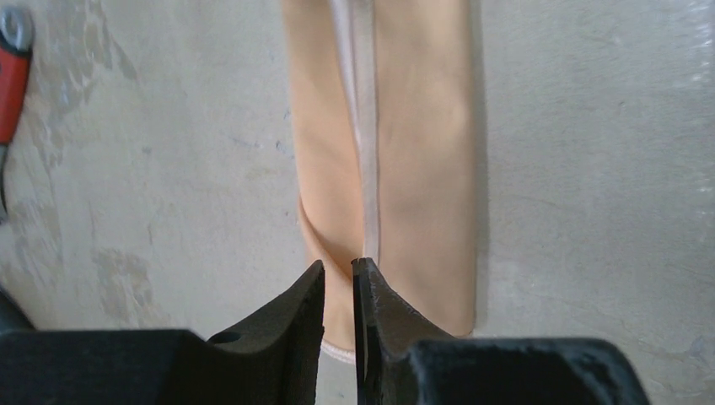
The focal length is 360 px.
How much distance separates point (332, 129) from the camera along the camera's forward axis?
7.55 inches

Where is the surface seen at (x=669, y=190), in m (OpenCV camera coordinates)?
(0.128, -0.007, 0.150)

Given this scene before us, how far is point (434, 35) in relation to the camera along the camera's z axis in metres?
0.163

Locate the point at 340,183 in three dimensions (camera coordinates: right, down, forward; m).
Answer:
(-0.012, -0.012, 0.198)

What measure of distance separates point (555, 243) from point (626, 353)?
0.060 meters

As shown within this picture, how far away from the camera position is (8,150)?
0.364 m

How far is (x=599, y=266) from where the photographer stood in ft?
0.546

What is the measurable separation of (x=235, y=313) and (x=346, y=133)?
0.559ft

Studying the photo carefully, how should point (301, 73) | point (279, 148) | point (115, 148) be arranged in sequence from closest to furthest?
point (301, 73) → point (279, 148) → point (115, 148)

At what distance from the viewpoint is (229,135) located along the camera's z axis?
0.792ft

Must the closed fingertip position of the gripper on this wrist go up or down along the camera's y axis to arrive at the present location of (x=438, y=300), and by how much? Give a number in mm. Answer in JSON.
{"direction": "down", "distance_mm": 25}

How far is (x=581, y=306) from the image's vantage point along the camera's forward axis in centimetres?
17.3

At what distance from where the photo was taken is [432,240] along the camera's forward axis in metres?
0.182

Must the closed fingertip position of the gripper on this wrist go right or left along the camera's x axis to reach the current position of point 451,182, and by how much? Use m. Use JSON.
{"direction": "right", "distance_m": 0.051}

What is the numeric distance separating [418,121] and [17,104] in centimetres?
38.7

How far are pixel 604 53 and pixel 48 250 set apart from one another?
19.50 inches

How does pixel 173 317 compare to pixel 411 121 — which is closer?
pixel 411 121

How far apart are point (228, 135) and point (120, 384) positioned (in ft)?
0.754

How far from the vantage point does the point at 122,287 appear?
330mm

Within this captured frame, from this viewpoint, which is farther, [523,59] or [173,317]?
[173,317]

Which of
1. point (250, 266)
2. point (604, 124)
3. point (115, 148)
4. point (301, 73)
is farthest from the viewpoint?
point (115, 148)

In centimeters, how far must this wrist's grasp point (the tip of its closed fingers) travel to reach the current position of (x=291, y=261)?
10.2

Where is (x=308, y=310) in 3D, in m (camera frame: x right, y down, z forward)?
(-0.015, 0.028, 0.097)

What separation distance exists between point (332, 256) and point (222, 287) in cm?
12.2

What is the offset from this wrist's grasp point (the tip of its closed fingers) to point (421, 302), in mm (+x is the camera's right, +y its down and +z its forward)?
(39, 26, 44)

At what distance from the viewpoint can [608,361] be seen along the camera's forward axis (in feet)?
0.109

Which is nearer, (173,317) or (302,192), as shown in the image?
(302,192)
